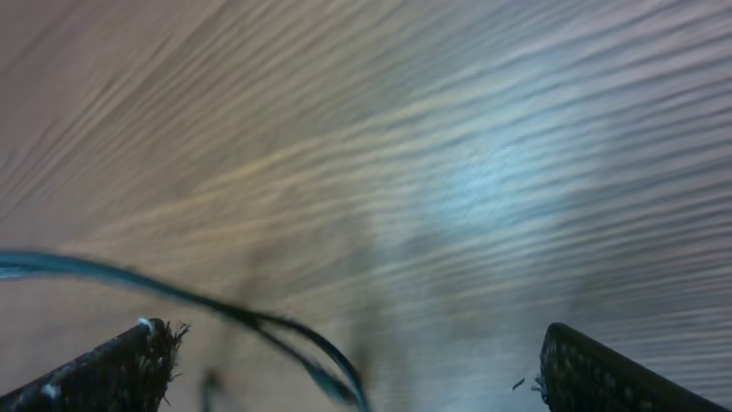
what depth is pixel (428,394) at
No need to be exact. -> 19 centimeters.
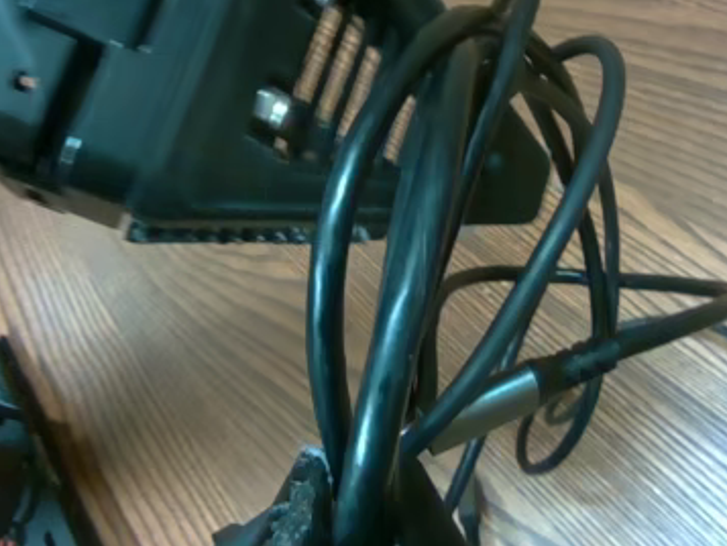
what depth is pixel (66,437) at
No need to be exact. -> 47 centimeters.
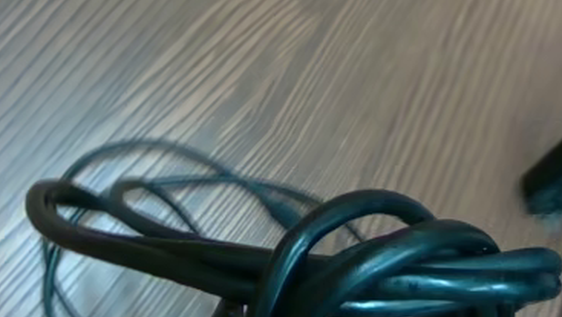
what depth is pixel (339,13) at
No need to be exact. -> 41 centimeters.
